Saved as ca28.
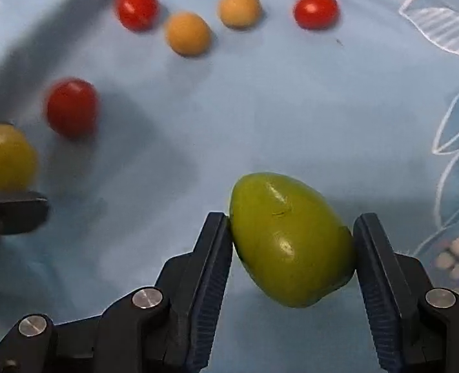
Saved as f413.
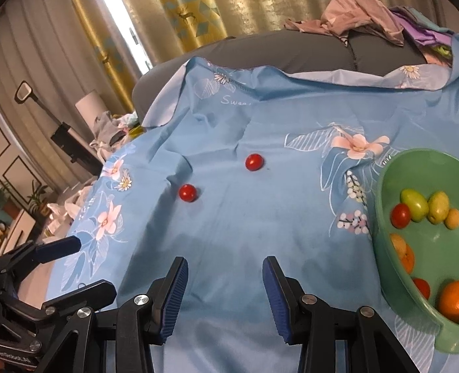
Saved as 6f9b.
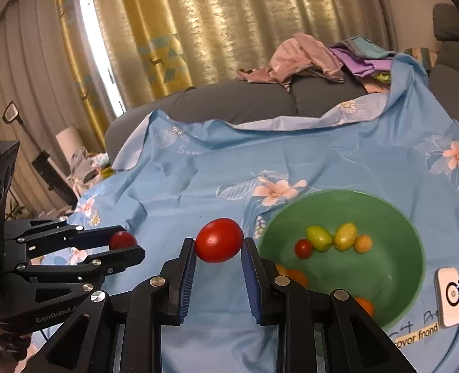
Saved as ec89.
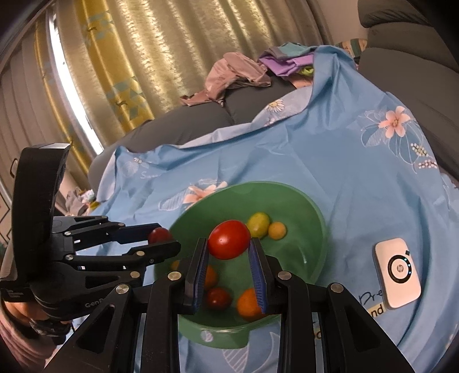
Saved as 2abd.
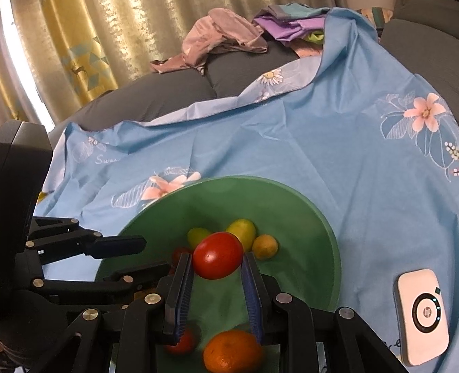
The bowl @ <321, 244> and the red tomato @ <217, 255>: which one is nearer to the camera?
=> red tomato
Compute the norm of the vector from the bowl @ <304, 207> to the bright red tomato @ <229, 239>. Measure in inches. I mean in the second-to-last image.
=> 5
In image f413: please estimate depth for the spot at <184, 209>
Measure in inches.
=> 12
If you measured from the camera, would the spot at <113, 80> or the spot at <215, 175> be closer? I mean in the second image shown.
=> spot at <215, 175>
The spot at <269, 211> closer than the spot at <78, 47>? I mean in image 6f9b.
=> Yes
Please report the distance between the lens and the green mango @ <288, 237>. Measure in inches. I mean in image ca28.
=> 4
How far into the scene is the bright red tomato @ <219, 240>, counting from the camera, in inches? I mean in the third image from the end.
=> 4
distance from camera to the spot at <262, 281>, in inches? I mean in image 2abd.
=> 3
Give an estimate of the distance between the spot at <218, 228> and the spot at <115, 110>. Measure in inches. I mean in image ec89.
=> 49
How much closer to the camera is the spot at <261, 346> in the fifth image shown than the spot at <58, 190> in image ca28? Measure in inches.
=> 3
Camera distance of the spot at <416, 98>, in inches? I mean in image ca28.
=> 9
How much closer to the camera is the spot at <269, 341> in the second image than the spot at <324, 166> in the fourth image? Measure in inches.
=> 9
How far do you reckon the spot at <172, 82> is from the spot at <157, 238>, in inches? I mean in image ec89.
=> 42
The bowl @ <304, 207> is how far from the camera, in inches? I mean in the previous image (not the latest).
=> 8
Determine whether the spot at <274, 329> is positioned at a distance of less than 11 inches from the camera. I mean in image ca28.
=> Yes
